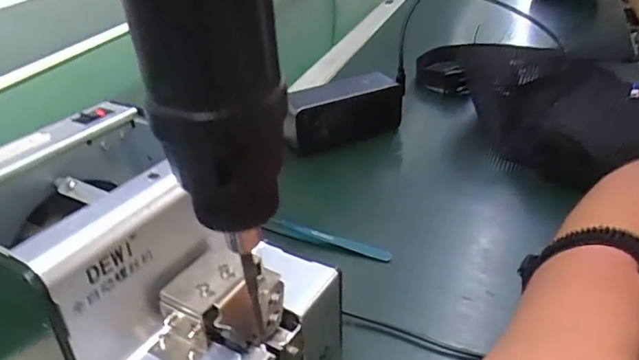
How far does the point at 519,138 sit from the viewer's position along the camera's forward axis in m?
0.508

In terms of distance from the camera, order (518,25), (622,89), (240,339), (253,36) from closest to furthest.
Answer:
1. (253,36)
2. (240,339)
3. (622,89)
4. (518,25)

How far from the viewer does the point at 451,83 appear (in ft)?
2.200

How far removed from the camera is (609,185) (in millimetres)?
343

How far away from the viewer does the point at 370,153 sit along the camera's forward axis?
1.885 feet

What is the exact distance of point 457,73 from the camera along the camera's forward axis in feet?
2.215

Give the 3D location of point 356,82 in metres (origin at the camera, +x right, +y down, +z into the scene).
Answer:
(0.040, -0.106, 0.584)

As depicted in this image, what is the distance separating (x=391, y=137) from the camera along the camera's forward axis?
589 millimetres

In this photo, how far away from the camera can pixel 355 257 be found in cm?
42.5

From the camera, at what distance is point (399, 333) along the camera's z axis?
35.8cm

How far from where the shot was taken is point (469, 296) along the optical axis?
38.4 cm

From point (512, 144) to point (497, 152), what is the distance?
0.065 ft

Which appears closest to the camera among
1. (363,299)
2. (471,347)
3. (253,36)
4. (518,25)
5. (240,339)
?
(253,36)

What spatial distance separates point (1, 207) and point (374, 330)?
23.5 cm

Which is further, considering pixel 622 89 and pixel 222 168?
pixel 622 89

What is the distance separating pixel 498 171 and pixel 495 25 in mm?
279

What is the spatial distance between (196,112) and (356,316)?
28.2cm

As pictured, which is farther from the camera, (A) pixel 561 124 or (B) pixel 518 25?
(B) pixel 518 25

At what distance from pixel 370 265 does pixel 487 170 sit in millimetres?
206

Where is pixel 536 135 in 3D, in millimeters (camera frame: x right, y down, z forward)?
(200, -42, 494)

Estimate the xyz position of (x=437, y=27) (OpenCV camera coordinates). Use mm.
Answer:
(151, -196, 687)

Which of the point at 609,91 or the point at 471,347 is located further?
the point at 609,91

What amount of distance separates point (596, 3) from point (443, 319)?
0.994m
